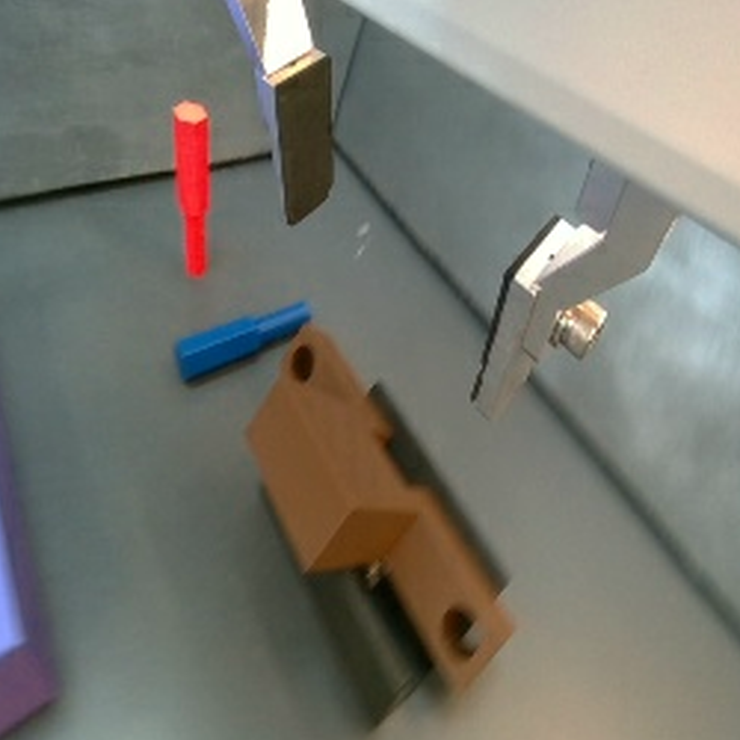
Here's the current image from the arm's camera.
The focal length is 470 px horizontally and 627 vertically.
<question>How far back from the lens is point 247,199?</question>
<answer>17.6 inches.</answer>
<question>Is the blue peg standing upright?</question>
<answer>No, the blue peg is lying on its side.</answer>
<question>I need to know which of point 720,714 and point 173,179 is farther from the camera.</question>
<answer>Point 173,179 is the more distant one.</answer>
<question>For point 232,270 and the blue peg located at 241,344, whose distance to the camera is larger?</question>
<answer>point 232,270</answer>
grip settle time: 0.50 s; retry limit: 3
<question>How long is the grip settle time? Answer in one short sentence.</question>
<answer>The grip settle time is 0.50 s.</answer>
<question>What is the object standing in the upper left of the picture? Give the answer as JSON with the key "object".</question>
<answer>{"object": "red peg"}</answer>
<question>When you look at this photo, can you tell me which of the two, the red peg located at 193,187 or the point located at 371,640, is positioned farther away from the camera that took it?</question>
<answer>Probably the red peg.</answer>
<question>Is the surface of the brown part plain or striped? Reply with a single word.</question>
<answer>Plain</answer>
